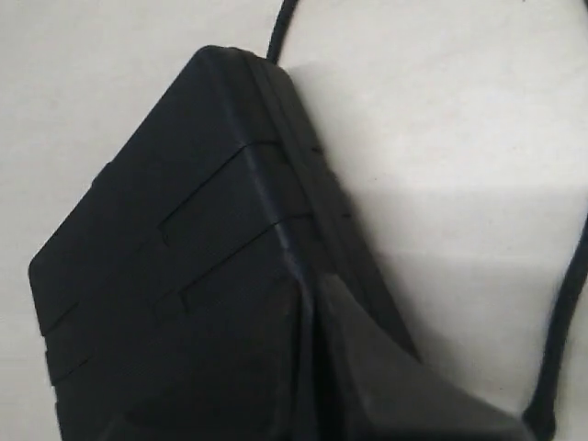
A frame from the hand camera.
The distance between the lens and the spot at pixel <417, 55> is 22 centimetres.
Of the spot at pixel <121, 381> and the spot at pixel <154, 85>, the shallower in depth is the spot at pixel <121, 381>.
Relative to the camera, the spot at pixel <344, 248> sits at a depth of 20 centimetres.
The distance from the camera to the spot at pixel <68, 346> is 31 centimetres.
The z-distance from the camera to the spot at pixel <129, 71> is 38 centimetres.
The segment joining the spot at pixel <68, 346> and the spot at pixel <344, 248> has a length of 22 centimetres.
